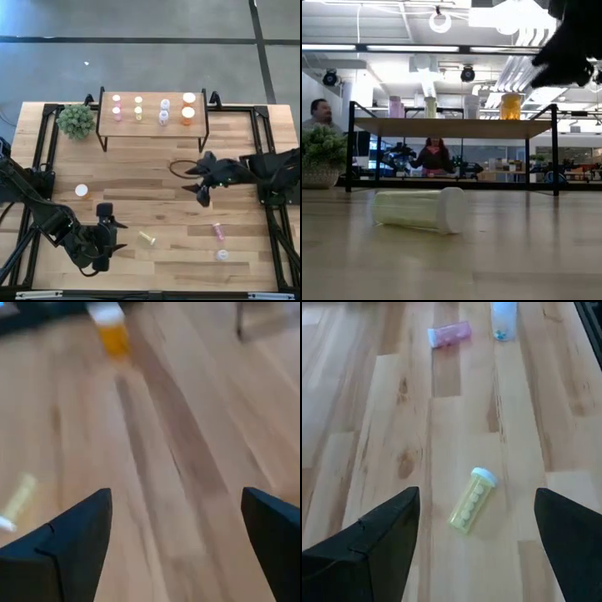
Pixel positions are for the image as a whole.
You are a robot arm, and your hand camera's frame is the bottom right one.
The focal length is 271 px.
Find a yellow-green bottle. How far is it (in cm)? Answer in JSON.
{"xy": [471, 500], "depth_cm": 28.2}
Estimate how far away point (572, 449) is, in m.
0.295
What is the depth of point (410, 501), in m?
0.089
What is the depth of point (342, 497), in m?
0.305
